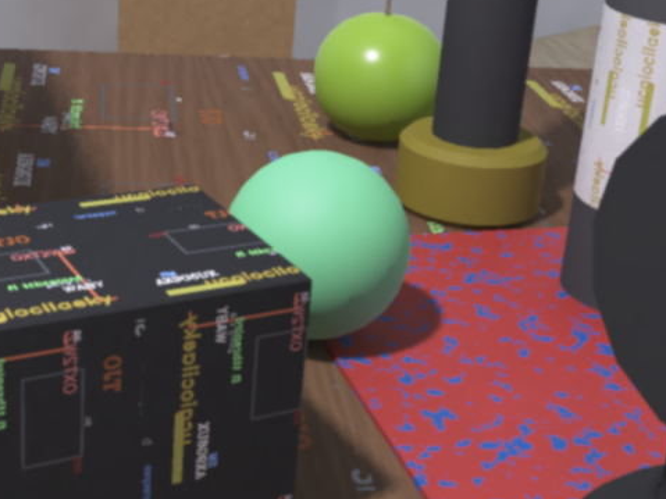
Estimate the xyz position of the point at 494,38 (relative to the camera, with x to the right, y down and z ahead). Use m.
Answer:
(0.070, -0.091, 0.562)

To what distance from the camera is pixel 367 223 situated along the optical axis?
17.12 inches

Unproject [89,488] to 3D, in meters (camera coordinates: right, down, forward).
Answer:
(-0.060, 0.059, 0.321)

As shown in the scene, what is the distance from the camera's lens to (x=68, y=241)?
1.112 feet

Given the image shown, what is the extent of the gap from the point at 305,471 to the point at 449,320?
0.119m

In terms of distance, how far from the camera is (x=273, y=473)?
35.0cm

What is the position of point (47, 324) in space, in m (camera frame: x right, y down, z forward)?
(-0.066, 0.017, 0.297)

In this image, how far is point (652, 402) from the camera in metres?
0.276

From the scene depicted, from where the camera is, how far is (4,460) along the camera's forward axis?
12.02 inches

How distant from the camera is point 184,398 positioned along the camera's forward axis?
1.067 ft

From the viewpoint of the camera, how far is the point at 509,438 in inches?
16.40

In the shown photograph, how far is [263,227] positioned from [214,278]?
11.1 cm

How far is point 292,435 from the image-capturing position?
348 mm

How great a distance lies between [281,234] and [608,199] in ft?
0.561

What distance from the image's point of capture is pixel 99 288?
12.38 inches
